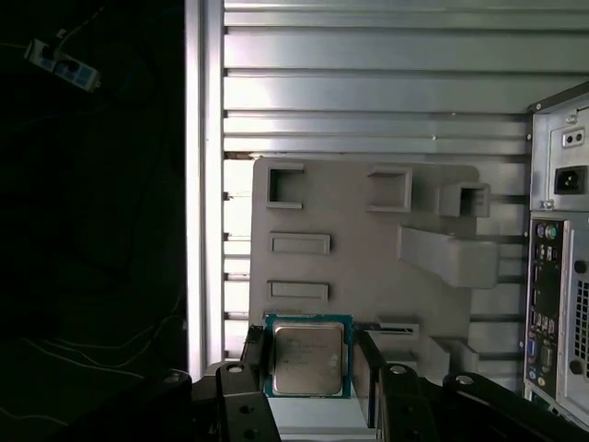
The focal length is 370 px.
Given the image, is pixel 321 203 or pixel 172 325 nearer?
pixel 321 203

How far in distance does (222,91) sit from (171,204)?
0.907 metres

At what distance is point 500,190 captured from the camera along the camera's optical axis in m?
0.355

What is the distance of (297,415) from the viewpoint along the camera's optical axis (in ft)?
1.221

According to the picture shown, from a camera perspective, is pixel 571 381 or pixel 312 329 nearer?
pixel 312 329

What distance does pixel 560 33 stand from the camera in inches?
13.51

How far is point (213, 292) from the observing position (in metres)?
0.365

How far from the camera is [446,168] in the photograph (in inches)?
13.71

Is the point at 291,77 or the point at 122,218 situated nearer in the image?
the point at 291,77

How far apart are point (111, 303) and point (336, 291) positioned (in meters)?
1.094

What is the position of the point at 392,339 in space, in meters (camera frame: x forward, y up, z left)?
(0.354, -0.108, -0.097)

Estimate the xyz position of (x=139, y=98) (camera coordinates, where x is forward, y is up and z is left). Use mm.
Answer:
(1170, 420, 495)

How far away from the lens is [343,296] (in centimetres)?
35.7

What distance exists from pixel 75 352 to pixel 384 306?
4.123 ft

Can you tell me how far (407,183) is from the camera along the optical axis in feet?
1.019

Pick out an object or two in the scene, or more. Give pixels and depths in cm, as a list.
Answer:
- cpu (308,356): 15.5 cm

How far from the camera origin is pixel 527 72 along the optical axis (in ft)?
1.137

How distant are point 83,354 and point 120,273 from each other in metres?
0.314
